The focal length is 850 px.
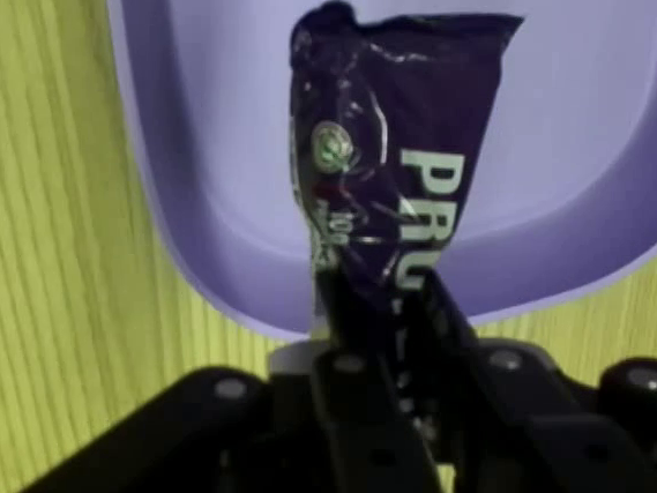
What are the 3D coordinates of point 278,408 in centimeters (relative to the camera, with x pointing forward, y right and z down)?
(12.6, -0.8, 2.4)

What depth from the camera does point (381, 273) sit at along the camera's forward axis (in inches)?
6.08

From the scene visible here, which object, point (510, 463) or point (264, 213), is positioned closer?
point (510, 463)

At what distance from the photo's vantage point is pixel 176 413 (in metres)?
0.114

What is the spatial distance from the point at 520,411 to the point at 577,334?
0.743 ft

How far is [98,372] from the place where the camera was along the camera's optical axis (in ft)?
0.922

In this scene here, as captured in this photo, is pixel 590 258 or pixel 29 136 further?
pixel 590 258

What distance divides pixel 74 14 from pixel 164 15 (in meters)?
0.026

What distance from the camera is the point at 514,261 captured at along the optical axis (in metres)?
0.303

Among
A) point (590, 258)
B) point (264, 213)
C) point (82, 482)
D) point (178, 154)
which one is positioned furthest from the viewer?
point (590, 258)

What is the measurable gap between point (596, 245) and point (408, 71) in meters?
0.181

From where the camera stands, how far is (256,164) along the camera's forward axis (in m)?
0.263

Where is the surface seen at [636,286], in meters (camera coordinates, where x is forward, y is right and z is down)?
(0.331, 0.113, 0.015)

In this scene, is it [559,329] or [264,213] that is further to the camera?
[559,329]

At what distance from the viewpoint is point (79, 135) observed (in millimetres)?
244

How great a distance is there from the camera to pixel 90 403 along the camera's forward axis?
0.938 feet

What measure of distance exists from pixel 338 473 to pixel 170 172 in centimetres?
15.2

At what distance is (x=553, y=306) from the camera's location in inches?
12.76

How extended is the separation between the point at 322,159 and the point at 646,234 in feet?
0.613

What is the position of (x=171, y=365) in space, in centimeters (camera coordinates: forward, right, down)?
(28.7, -5.4, 4.1)

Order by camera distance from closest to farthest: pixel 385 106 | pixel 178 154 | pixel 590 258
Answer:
pixel 385 106
pixel 178 154
pixel 590 258

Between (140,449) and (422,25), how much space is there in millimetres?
88

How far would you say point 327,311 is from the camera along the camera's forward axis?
0.508ft
